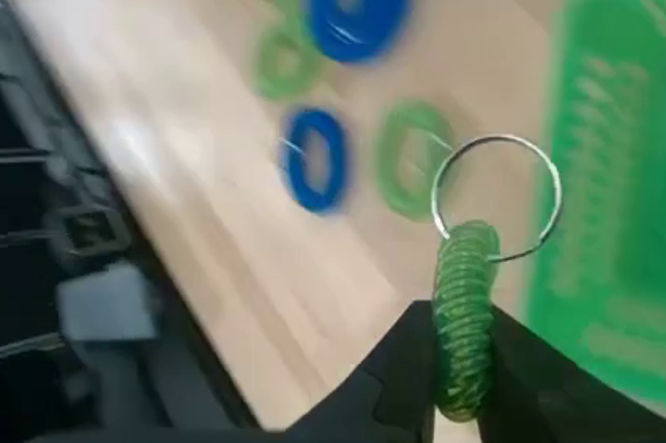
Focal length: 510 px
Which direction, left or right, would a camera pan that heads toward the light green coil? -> right
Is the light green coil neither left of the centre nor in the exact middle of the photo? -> yes
